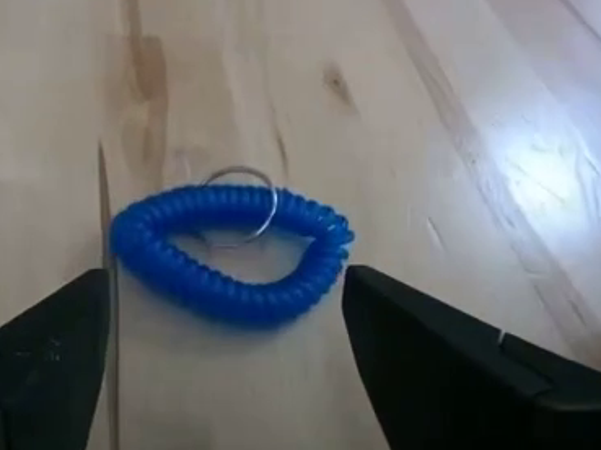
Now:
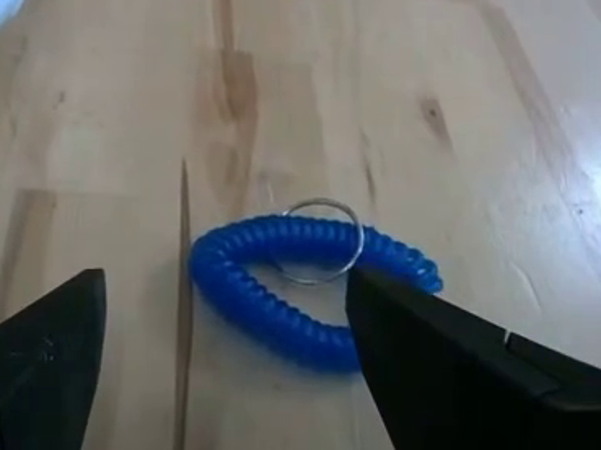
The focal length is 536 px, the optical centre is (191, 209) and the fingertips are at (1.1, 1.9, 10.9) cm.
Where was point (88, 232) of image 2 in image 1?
[8, 220]
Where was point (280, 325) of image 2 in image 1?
[204, 289]
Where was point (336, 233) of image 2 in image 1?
[252, 199]
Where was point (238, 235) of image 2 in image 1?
[158, 208]
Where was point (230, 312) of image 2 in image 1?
[154, 280]
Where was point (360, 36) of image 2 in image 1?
[264, 16]
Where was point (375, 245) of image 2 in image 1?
[288, 206]
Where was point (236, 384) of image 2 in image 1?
[163, 346]
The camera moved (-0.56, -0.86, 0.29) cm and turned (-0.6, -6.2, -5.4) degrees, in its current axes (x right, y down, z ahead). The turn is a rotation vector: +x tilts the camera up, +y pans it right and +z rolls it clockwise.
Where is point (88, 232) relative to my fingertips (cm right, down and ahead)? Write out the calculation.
In image 1: (8, 220)
Lens distortion: small
Corrected for the turn = (8, 220) rotated by (0.6, 6.2, 5.4) degrees = (71, 200)
Parallax in y = 200 − 232 = -32 px
Pixels from centre = 200 − 209 = -9 px
Depth = (focal length × move down − pixels from centre × move ahead) ÷ parallax = (536 × (-0.86) − (-9) × 0.29) ÷ (-32) = (-460.96 − (-2.61)) ÷ (-32) = -458.35 ÷ (-32) = 14.3 cm
Right of the camera = (x − centre x) × depth ÷ focal length = (88 − 191) × 14.3 ÷ 536 = -2.7 cm
Down from the camera = (y − centre y) × depth ÷ focal length = (232 − 209) × 14.3 ÷ 536 = 0.6 cm
From the fingertips = (right, down, depth) − fingertips = (-2.7, 0.6, 14.3) − (1.1, 1.9, 10.9) = (-3.8, -1.3, 3.4) cm
Between the fingers? no
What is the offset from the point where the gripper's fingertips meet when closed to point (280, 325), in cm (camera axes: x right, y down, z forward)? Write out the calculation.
In image 1: (204, 289)
Lens distortion: small
Corrected for the turn = (204, 289) rotated by (0.6, 6.2, 5.4) degrees = (255, 287)
Parallax in y = 287 − 325 = -38 px
Pixels from centre = 287 − 209 = 78 px
Depth = (focal length × move down − pixels from centre × move ahead) ÷ parallax = (536 × (-0.86) − 78 × 0.29) ÷ (-38) = (-460.96 − 22.62) ÷ (-38) = -483.58 ÷ (-38) = 12.7 cm
Right of the camera = (x − centre x) × depth ÷ focal length = (280 − 191) × 12.7 ÷ 536 = 2.1 cm
Down from the camera = (y − centre y) × depth ÷ focal length = (325 − 209) × 12.7 ÷ 536 = 2.7 cm
From the fingertips = (right, down, depth) − fingertips = (2.1, 2.7, 12.7) − (1.1, 1.9, 10.9) = (1.0, 0.8, 1.8) cm
Between the fingers? maybe
